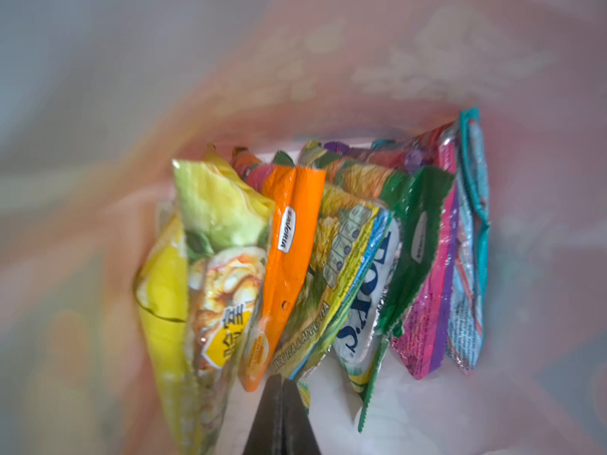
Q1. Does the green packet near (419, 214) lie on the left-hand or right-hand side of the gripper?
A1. right

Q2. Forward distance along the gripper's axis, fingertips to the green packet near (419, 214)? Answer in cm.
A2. 6

